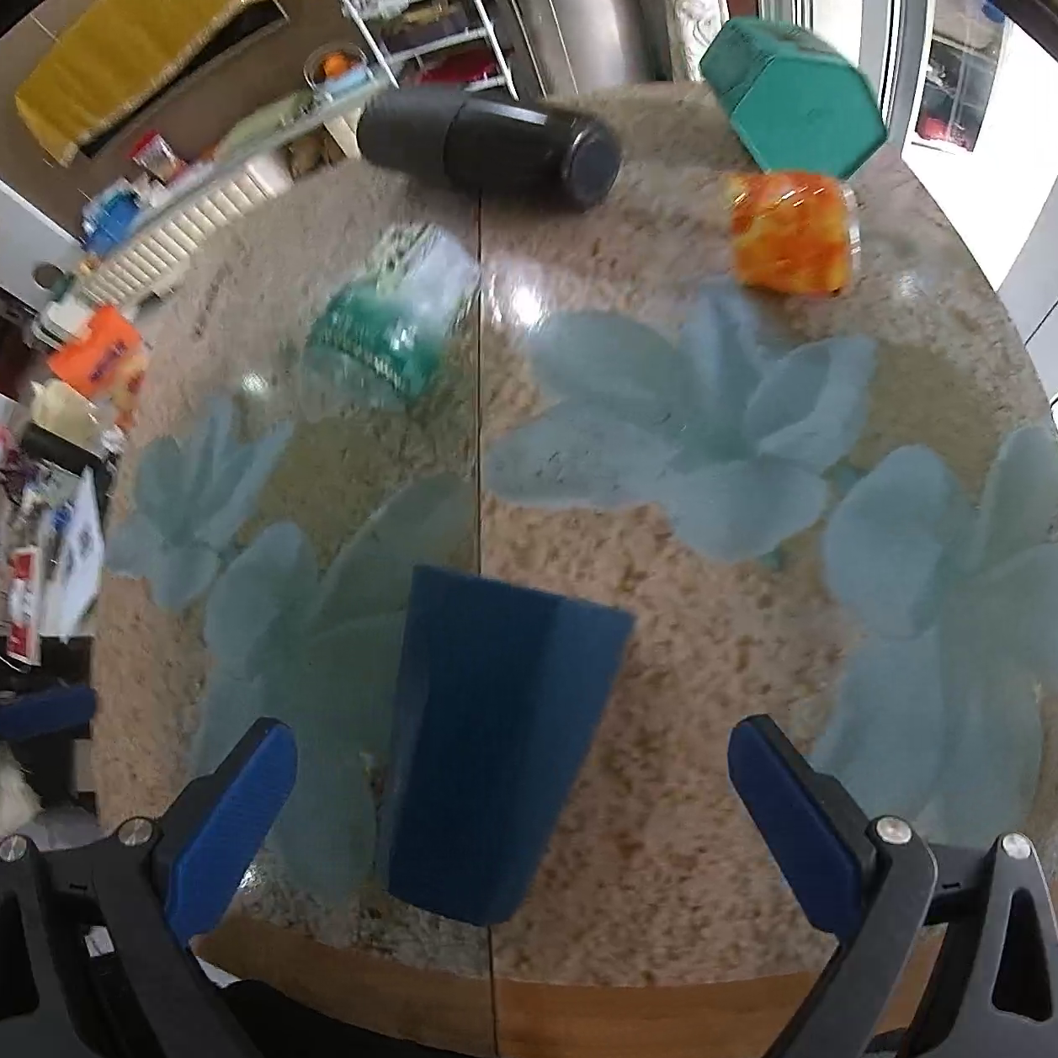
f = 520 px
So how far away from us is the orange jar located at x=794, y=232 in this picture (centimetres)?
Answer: 16.6 centimetres
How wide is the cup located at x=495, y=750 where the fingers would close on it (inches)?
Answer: 2.4 inches
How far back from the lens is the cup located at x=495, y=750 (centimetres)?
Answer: 14.6 centimetres
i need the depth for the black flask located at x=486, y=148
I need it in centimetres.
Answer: 22.1 centimetres
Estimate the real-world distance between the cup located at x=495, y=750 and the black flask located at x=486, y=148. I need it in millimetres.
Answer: 303 millimetres
